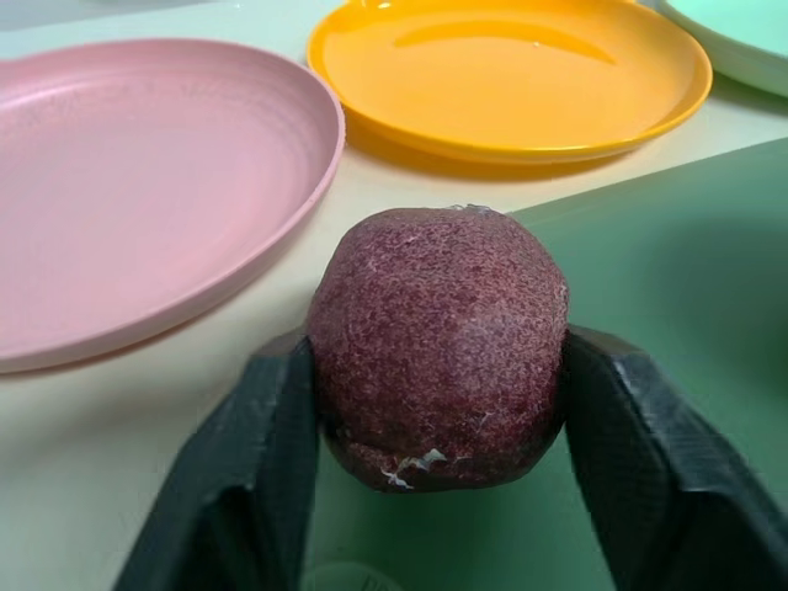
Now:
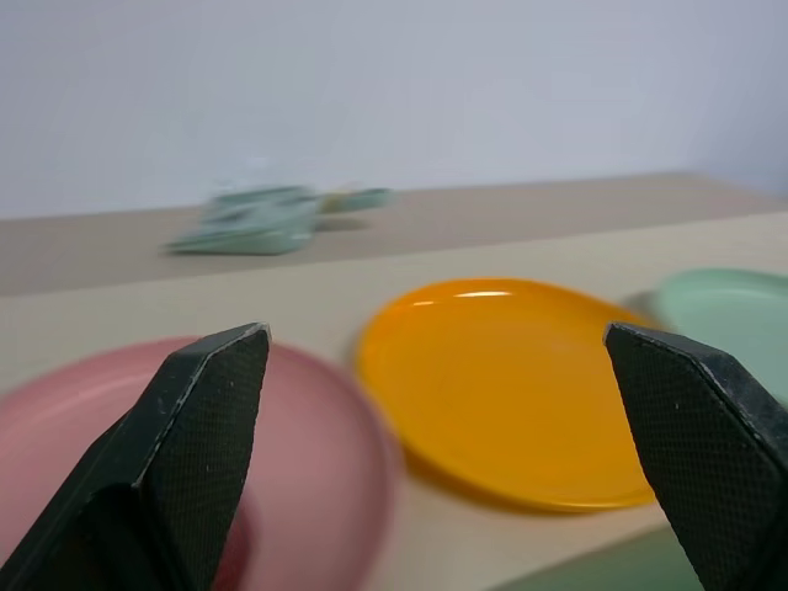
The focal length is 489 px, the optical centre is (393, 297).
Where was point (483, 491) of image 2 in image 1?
[434, 150]
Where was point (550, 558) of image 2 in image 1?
[503, 205]
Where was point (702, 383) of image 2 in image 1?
on the gripper
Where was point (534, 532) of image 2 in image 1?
[489, 188]
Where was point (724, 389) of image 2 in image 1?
on the gripper
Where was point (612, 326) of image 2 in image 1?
on the gripper
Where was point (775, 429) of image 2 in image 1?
on the gripper
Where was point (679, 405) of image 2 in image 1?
on the gripper
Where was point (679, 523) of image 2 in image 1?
on the gripper
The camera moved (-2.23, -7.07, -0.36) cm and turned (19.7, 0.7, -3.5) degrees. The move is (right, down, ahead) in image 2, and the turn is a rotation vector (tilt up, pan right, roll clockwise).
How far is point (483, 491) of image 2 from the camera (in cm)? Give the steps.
Same point in image 1: (434, 150)
Lens distortion: small
With the camera's turn undone = (434, 150) rotated by (-19.7, -0.7, 3.5) degrees = (430, 325)
Shift in y = 325 - 491 = -166 px
Pixels from centre = 325 - 297 = 28 px
Depth = (focal length × move down - pixels from centre × move ahead) / shift = (489 × (-7.07) - 28 × (-0.36)) / (-166) = (-3457.23 - (-10.08)) / (-166) = -3447.15 / (-166) = 20.8 cm
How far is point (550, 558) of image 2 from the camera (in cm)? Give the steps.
Same point in image 1: (503, 205)
Lens distortion: small
With the camera's turn undone = (503, 205) rotated by (-19.7, -0.7, 3.5) degrees = (497, 381)
Shift in y = 381 - 558 = -177 px
Pixels from centre = 381 - 297 = 84 px
Depth = (focal length × move down - pixels from centre × move ahead) / shift = (489 × (-7.07) - 84 × (-0.36)) / (-177) = (-3457.23 - (-30.24)) / (-177) = -3426.99 / (-177) = 19.4 cm
